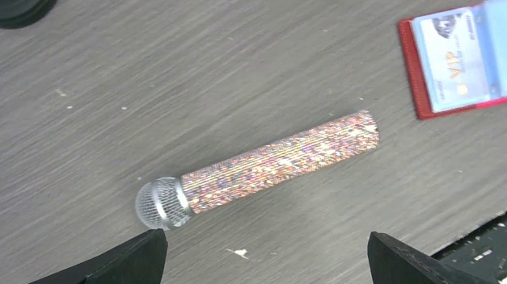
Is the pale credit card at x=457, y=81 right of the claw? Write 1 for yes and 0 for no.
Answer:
1
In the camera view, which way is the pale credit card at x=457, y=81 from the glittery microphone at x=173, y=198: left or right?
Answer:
right
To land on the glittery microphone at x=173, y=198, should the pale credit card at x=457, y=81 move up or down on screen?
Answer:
down
